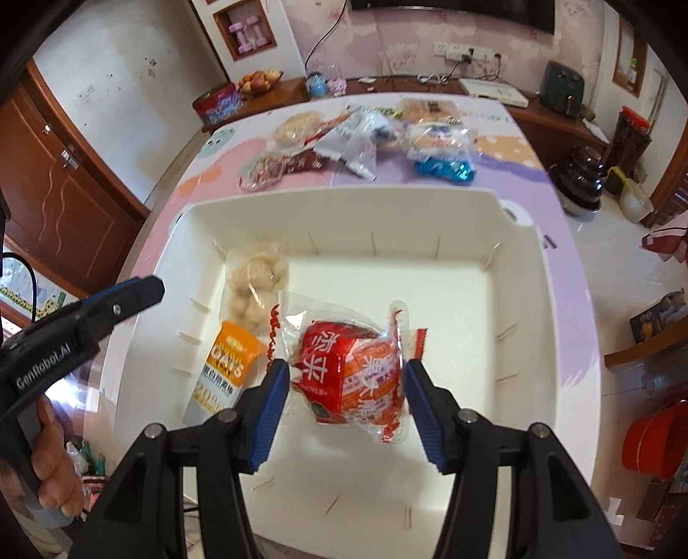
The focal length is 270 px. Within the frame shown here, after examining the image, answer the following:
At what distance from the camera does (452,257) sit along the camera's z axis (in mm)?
231

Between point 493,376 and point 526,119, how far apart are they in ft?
4.373

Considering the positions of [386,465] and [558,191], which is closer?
[386,465]

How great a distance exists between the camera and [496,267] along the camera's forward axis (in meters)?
0.214

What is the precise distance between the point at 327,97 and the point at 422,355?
139.3 cm

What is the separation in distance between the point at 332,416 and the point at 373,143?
0.298m

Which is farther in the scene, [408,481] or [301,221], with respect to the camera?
[301,221]

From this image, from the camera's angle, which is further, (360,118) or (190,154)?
(190,154)

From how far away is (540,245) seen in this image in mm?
135

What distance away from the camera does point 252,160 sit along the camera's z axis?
393mm

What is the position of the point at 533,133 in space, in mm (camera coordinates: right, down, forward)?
(941, -812, 867)

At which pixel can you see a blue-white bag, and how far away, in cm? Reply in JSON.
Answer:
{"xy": [438, 145], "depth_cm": 25.2}

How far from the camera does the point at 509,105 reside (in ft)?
2.713

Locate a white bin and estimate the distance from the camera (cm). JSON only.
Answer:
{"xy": [529, 301], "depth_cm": 14.9}

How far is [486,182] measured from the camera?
0.274m

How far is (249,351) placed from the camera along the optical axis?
0.212 m

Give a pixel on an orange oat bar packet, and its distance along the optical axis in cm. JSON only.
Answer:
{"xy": [224, 374], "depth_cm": 20.7}

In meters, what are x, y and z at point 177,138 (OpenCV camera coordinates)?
(-1.588, -1.489, 1.774)

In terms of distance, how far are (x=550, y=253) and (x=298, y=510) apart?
1.162 feet

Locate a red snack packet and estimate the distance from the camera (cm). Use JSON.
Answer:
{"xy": [353, 374], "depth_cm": 9.8}

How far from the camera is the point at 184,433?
2.57 inches
